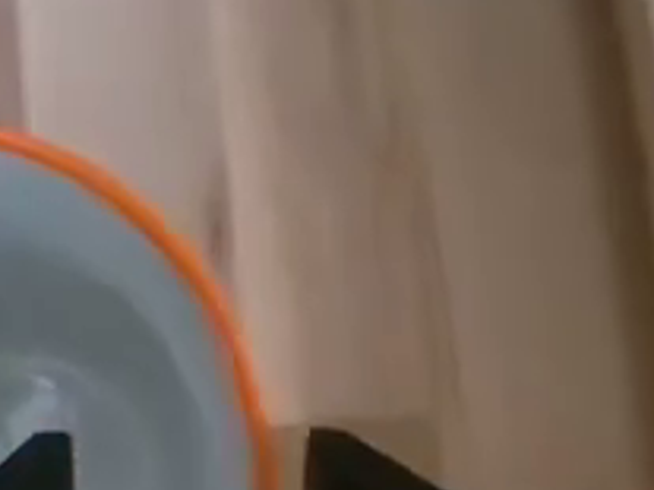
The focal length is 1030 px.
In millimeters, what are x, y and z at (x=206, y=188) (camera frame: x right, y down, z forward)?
(-27, -13, 229)

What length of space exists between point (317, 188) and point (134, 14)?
58 mm

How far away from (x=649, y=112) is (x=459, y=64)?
50 mm

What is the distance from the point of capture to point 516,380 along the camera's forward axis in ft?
0.75

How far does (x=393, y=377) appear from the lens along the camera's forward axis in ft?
0.74

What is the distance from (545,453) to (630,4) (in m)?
0.09

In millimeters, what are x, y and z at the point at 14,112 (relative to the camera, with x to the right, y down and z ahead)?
(-71, -31, 226)

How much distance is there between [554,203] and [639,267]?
0.02 m

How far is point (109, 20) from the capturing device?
9.21 inches

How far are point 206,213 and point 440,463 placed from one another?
73 millimetres

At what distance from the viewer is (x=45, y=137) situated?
227 millimetres

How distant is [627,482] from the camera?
22.8cm

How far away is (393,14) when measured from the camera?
244mm

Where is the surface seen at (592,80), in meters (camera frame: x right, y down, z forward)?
(0.056, -0.036, 0.247)

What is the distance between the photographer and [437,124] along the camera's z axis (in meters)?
0.24

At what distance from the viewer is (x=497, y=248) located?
235 mm

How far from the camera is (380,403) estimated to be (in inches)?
8.81
